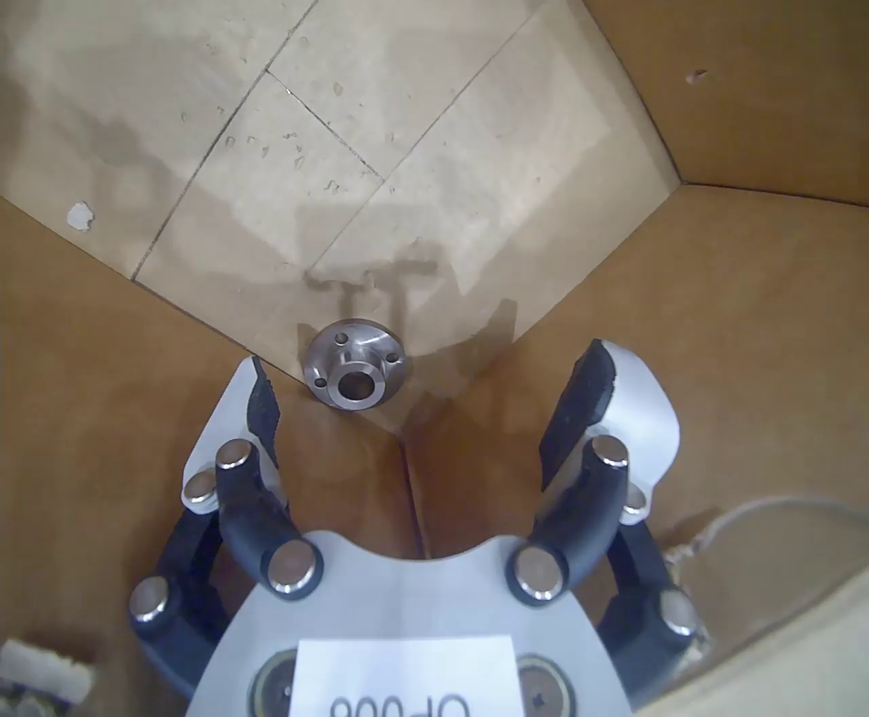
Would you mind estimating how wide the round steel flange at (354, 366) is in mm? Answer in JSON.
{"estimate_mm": 63}
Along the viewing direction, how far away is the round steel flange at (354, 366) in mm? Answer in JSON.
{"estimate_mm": 201}
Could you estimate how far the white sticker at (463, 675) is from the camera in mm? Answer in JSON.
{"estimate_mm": 46}
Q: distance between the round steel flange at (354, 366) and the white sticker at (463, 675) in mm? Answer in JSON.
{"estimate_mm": 166}
